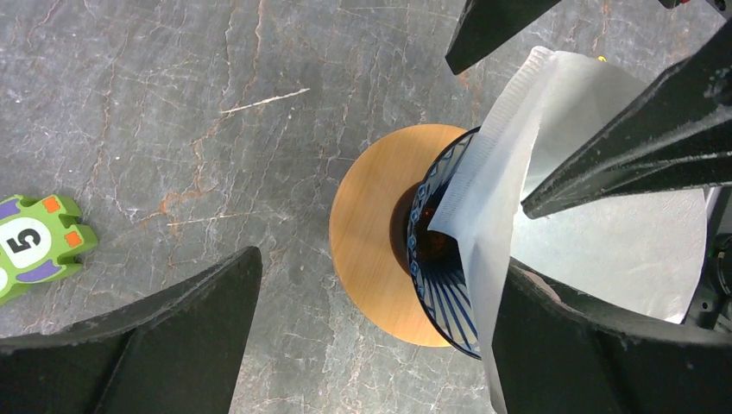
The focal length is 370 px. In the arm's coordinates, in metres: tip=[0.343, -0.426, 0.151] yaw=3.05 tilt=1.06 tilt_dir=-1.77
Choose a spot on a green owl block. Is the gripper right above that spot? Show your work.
Green owl block: pixel (44, 237)
Spot straight below the gripper: (351, 257)
Gap right in the image ≈ -0.179 m
Gap up in the image ≈ 0.014 m
Image right, in the arm's axes = (cos(yaw), sin(yaw)) = (cos(3.05), sin(3.05)) = (-0.996, 0.091)
Image up, in the arm's axes = (-sin(yaw), cos(yaw)) = (-0.091, -0.996)
Move = gap right × image right + gap up × image up = -0.179 × (-0.996, 0.091) + 0.014 × (-0.091, -0.996) = (0.177, -0.030) m
New position = tip + move = (0.343, -0.426) + (0.177, -0.030) = (0.520, -0.456) m
Length of the move = √(0.177² + (-0.030)²) = 0.180 m
Lined up (within 0.02 m)? 0.180 ≥ 0.02, so no
